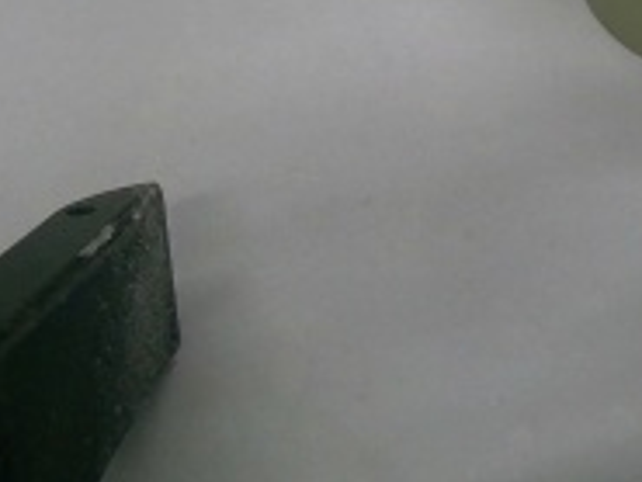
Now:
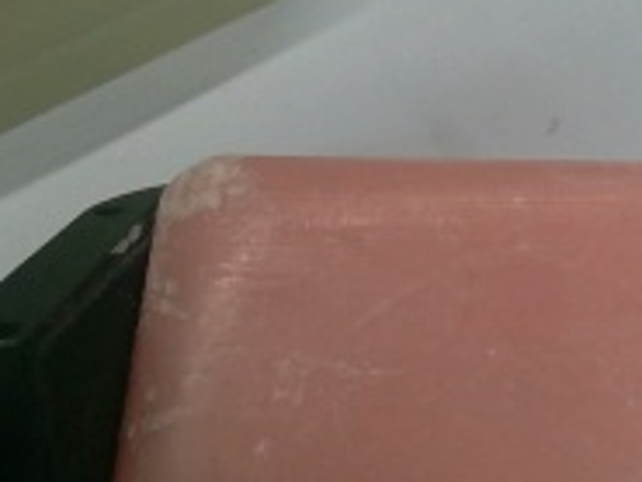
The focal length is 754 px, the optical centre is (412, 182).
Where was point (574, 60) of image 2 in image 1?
out of view
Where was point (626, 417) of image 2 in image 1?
out of view
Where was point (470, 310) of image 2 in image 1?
out of view
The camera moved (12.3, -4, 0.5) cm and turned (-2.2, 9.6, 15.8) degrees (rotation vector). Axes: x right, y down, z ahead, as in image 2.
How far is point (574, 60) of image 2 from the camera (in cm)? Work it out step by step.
Match in image 1: out of view, so can't triangulate
Depth by eye ≈ 13.7 cm
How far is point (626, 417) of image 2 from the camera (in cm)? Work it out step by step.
Match in image 1: out of view, so can't triangulate
Depth by eye ≈ 6.5 cm
